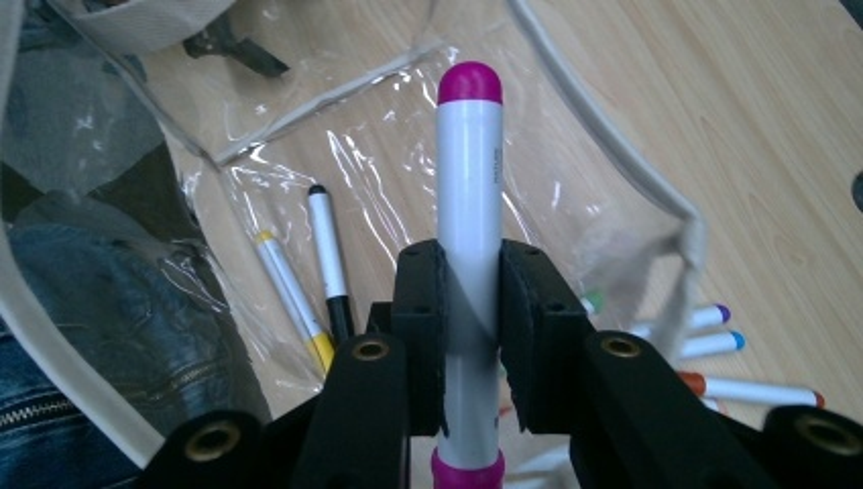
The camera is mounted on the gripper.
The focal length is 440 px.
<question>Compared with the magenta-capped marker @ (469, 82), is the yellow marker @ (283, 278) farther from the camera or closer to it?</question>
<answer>farther</answer>
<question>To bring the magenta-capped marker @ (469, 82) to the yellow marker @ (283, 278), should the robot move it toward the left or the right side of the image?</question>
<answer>left</answer>
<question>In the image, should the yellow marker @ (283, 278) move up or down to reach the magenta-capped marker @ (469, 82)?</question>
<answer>up</answer>
